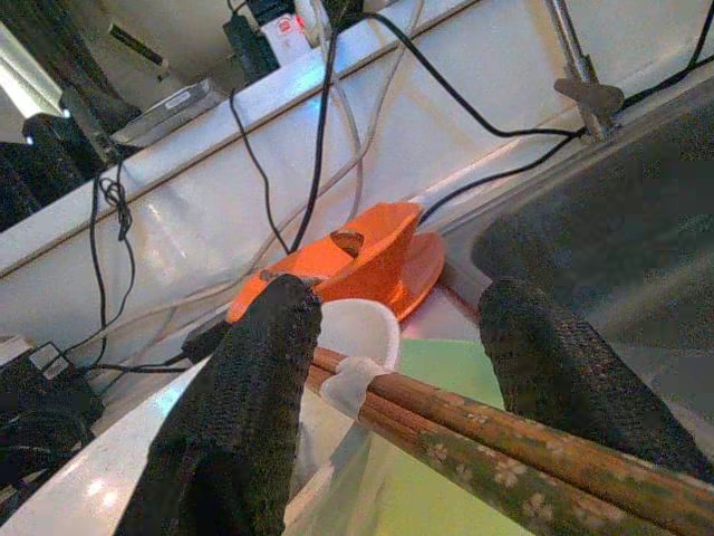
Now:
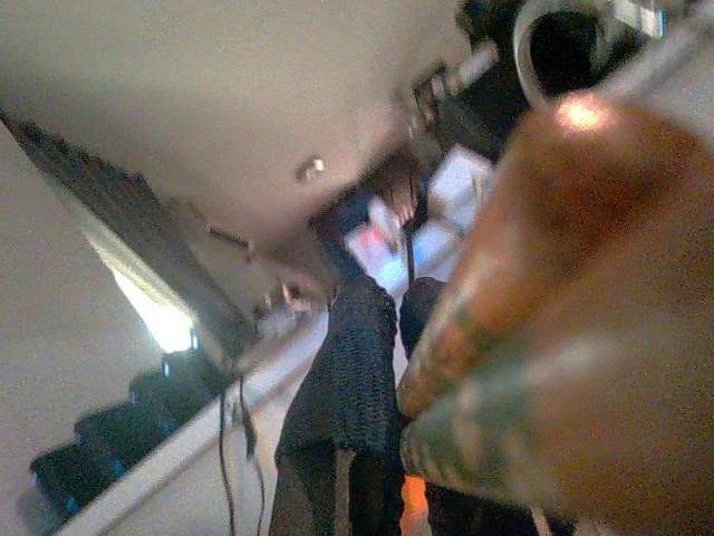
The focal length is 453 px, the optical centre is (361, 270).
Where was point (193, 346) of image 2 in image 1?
[64, 116]
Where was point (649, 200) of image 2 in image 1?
out of view
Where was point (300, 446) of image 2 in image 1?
on the gripper
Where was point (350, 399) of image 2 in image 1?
on the gripper
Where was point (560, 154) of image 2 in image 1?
out of view
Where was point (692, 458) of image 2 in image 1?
out of view
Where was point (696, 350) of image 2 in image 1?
out of view
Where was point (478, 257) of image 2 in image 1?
moved
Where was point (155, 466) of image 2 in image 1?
[10, 242]
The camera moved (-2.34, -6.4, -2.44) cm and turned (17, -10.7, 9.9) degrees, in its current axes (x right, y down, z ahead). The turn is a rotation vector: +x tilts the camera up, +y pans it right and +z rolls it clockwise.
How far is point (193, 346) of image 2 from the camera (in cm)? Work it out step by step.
Same point in image 1: (64, 116)
Lens distortion: small
Without the rotation = (64, 116) rotated by (-17, 10.7, -9.9) degrees = (173, 302)
Shift in y = 302 - 346 = -44 px
Pixels from centre = 302 - 270 = 32 px
Depth = (focal length * move down - pixels from centre * move ahead) / shift = (453 * (-6.4) - 32 * (-2.44)) / (-44) = (-2899.2 - (-78.08)) / (-44) = -2821.12 / (-44) = 64.1 cm
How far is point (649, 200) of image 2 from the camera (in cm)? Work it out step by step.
Same point in image 1: out of view, so can't triangulate
Depth by eye ~ 3.4 cm
